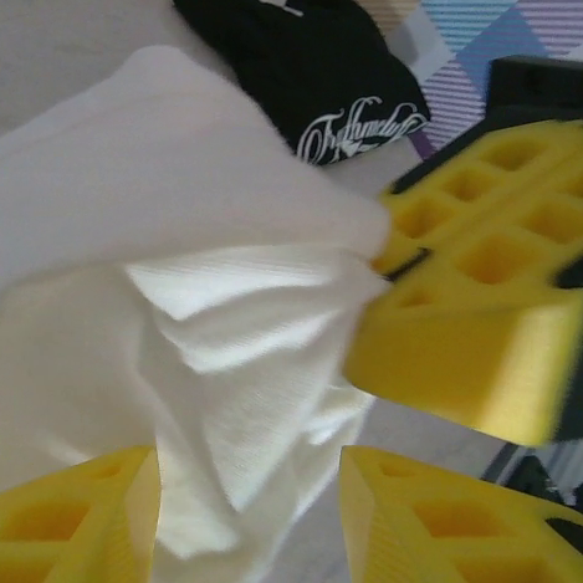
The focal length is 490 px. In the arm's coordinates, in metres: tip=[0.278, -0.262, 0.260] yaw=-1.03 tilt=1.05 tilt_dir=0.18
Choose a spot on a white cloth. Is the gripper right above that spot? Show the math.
White cloth: at (154, 241)
Where the gripper would land: (28, 522)
Error right in the picture ≈ -0.027 m, after correcting for the viewing angle (in raw pixels, the point is right of the landing spot)
Error up in the picture ≈ 0.036 m
Picture right, in the arm's axes = (cos(yaw), sin(yaw)) = (cos(-1.03), sin(-1.03)) = (0.515, -0.857)
Picture up, in the arm's axes = (-sin(yaw), cos(yaw)) = (0.857, 0.515)
Move = error right * picture right + error up * picture up = -0.027 * (0.515, -0.857) + 0.036 * (0.857, 0.515) = (0.017, 0.042) m
New position = tip + move = (0.278, -0.262) + (0.017, 0.042) = (0.295, -0.220) m
Distance to move = sqrt(0.017^2 + 0.042^2) = 0.045 m
Lined up (within 0.02 m)? 0.045 >= 0.02, so no
